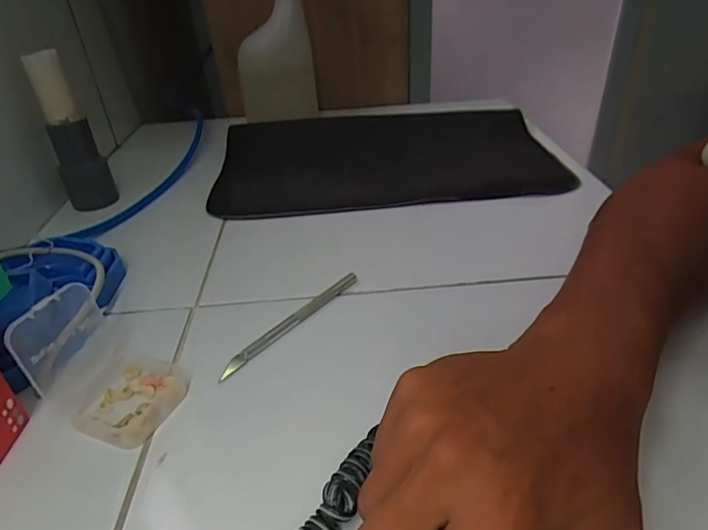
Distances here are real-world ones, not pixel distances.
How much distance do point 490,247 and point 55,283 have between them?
43.3 centimetres

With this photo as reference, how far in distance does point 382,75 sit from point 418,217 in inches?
12.05

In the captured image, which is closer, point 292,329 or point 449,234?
point 292,329

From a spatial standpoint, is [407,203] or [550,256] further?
[550,256]

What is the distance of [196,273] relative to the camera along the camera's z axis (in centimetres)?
51.0

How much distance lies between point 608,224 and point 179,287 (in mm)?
395

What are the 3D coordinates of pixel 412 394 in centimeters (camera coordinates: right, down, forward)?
(2.5, 5.6, 21.5)

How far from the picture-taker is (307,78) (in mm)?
665

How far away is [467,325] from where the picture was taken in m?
0.38

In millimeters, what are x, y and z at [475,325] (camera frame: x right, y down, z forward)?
(92, 46, 375)

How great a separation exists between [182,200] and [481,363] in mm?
402

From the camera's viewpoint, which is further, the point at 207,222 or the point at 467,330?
the point at 207,222

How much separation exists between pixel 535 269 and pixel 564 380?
424mm

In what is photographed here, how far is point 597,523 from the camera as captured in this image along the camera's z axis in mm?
174

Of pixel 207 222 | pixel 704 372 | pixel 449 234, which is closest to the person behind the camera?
pixel 704 372

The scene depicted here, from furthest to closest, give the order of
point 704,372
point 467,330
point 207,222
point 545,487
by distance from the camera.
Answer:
point 207,222 → point 467,330 → point 704,372 → point 545,487

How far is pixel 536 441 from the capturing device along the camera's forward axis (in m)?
0.18

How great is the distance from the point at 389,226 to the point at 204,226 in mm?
191

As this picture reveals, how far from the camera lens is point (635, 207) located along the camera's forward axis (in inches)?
13.53

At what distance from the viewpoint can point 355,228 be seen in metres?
0.54

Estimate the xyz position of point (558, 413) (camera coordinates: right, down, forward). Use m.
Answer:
(0.082, 0.059, 0.197)

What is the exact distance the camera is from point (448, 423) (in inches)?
7.59

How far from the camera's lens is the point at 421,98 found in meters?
0.88
